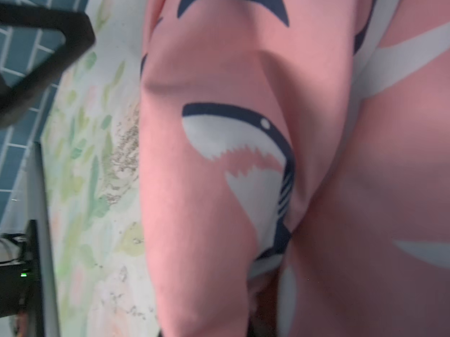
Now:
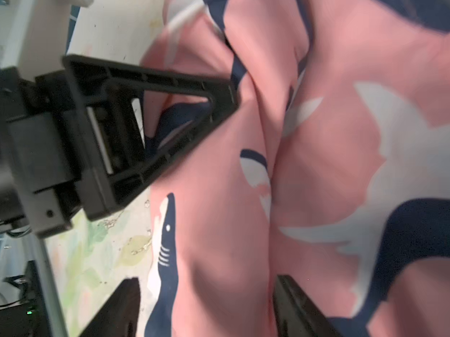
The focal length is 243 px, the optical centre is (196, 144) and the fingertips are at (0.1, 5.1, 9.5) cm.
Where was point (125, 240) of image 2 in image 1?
[128, 223]
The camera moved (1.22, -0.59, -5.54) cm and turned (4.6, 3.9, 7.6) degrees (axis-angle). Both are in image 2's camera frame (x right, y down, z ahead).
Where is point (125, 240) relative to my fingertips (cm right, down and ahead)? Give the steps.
Same point in image 1: (128, 223)
Lens distortion: small, but non-square pixels can throw off triangulation
Estimated depth ≈ 25.1 cm
Right of the camera ≈ -7.4 cm
Down from the camera ≈ 9.3 cm
Offset = (right, down, depth) - fingertips = (-7.4, 9.3, 25.1) - (0.1, 5.1, 9.5) = (-7.5, 4.2, 15.6) cm
Is that point where the fingertips would close? no
